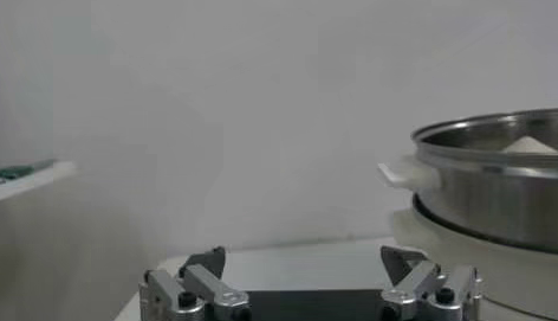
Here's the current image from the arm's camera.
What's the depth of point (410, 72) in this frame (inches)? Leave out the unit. 26.1
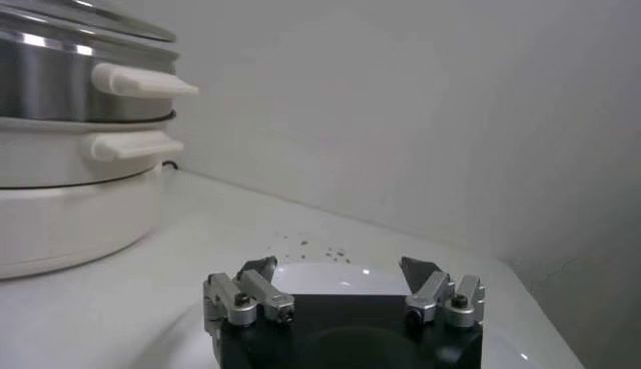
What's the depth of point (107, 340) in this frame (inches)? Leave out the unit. 10.0
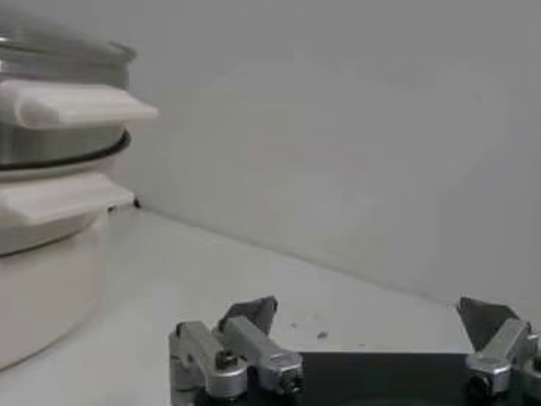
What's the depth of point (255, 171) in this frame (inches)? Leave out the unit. 24.4
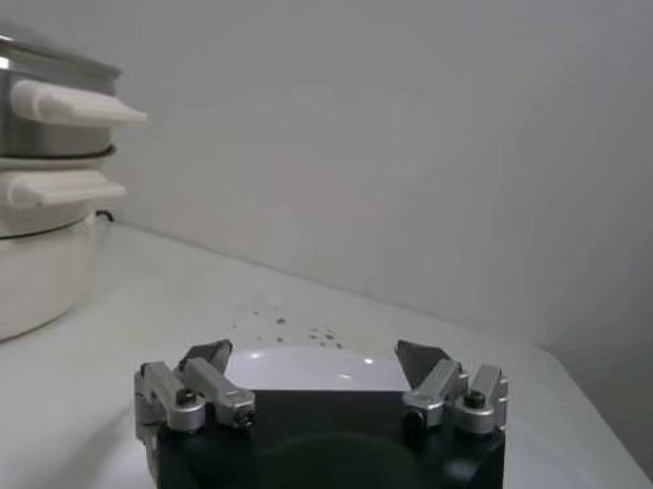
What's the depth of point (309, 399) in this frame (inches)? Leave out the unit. 6.3
